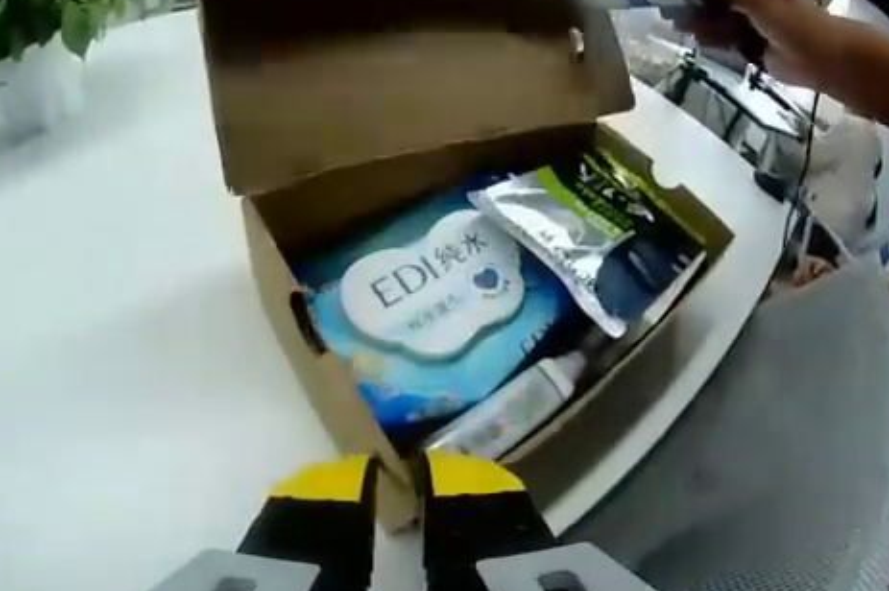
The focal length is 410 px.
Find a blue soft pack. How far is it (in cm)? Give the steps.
Position in the image: (432, 306)
Edge pixels: (386, 225), (493, 389)
Apparent size = sqrt((493 - 386)^2 + (389 - 225)^2) = 196 px
Physical size ≈ 11.2 cm
Depth = focal length * physical size / apparent size = 410 * 11.2 / 196 = 23.4 cm
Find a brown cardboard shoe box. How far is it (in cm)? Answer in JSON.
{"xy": [408, 43], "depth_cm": 20.3}
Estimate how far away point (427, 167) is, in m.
0.236
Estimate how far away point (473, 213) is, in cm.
25.2
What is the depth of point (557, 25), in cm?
25.2
